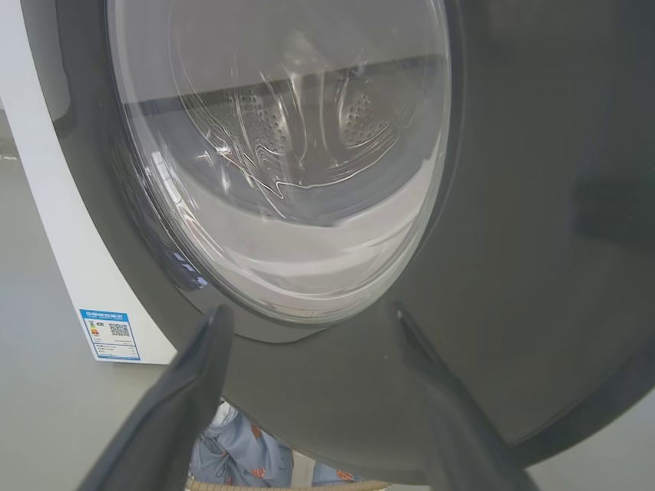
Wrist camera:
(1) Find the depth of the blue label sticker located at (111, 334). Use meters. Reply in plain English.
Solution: Measured from the camera, the blue label sticker located at (111, 334) is 0.528 meters away.
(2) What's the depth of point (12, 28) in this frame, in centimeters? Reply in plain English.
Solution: Looking through the camera, point (12, 28) is about 31.1 centimeters away.
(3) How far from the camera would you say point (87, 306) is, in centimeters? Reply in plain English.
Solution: From the viewpoint of this photo, point (87, 306) is 49.9 centimeters away.
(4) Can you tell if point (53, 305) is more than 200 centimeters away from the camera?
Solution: no
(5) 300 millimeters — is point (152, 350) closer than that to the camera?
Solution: no
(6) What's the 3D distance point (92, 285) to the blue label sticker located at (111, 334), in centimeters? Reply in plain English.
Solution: The distance from point (92, 285) to the blue label sticker located at (111, 334) is 9.0 centimeters.
